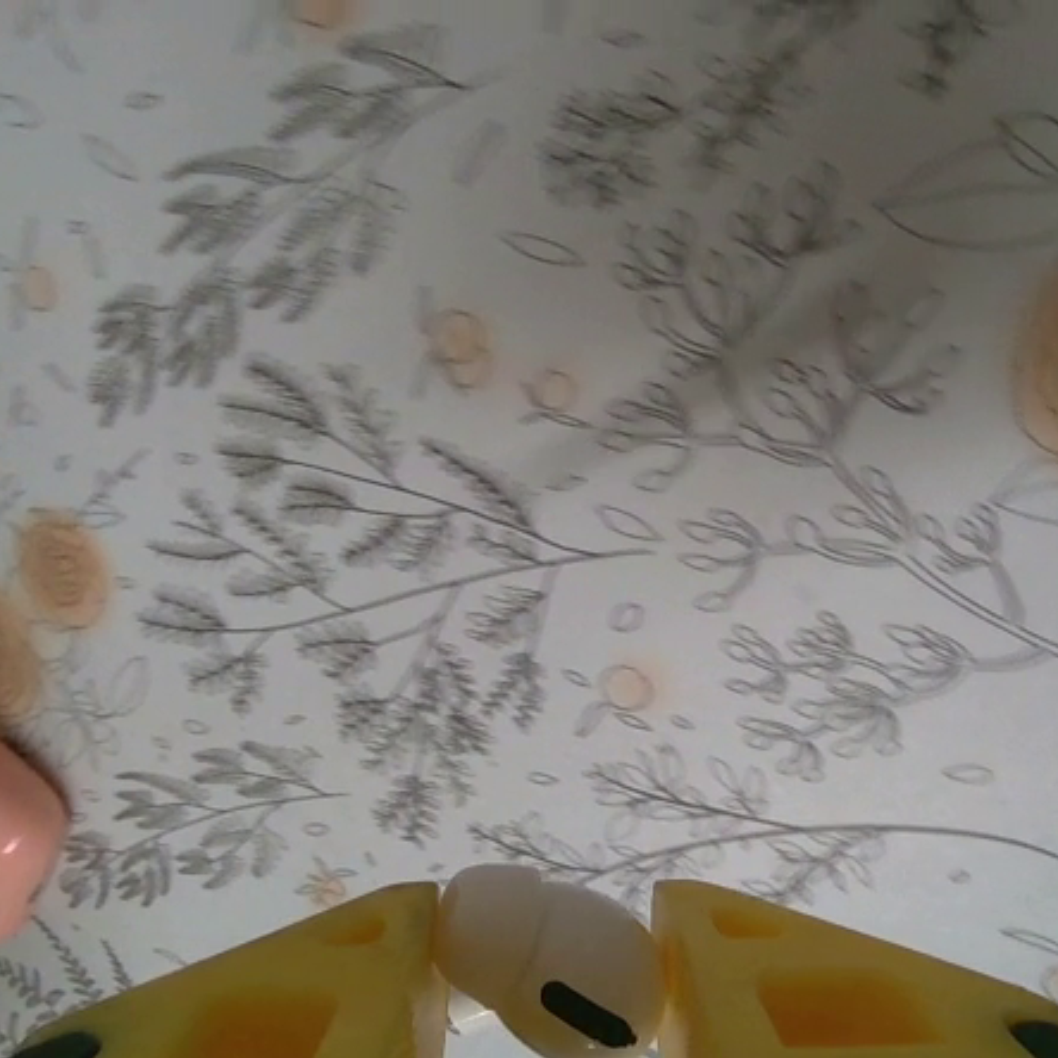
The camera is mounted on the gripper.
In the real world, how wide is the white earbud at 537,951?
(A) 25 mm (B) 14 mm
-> (B)
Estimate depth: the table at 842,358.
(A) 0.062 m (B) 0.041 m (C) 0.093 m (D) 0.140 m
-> (D)
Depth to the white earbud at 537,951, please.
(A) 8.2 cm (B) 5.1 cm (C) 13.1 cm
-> (A)
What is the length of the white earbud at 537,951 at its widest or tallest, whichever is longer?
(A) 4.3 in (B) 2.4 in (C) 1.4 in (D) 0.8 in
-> (D)
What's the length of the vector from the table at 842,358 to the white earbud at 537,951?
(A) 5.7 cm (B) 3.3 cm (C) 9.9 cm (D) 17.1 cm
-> (C)
